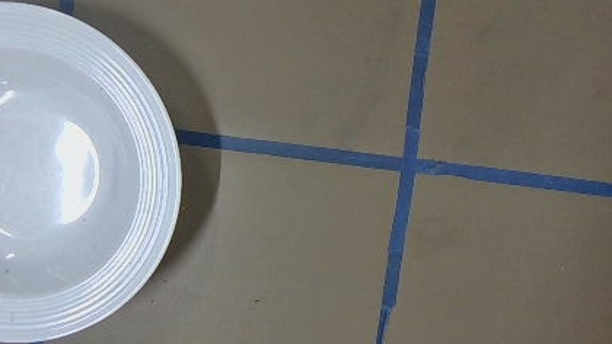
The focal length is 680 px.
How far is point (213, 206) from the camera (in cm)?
47.4
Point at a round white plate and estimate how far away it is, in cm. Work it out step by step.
Location: (47, 168)
Endpoints: (46, 9), (46, 338)
Size in the image = 338 − 9 = 329 px
Real size ≈ 21.7 cm
Depth = focal length × real size / size in the image = 680 × 21.7 / 329 = 44.9 cm
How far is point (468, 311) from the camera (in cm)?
48.2
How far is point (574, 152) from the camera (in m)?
0.47
